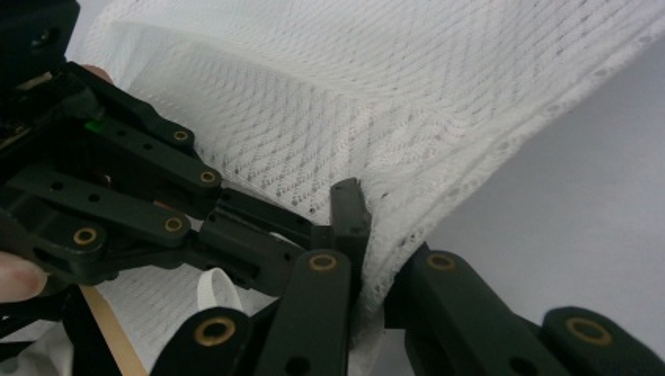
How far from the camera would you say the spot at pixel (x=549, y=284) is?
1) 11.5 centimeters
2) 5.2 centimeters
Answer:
1)
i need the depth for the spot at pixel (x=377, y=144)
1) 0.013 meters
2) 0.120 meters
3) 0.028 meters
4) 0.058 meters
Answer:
2)
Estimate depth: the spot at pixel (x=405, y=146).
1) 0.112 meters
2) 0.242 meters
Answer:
1)
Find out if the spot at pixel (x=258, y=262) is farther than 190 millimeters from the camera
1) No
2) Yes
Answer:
1)
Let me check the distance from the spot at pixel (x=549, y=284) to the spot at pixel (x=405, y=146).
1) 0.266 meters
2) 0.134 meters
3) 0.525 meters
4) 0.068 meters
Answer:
4)
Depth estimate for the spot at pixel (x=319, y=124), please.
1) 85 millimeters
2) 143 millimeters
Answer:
2)
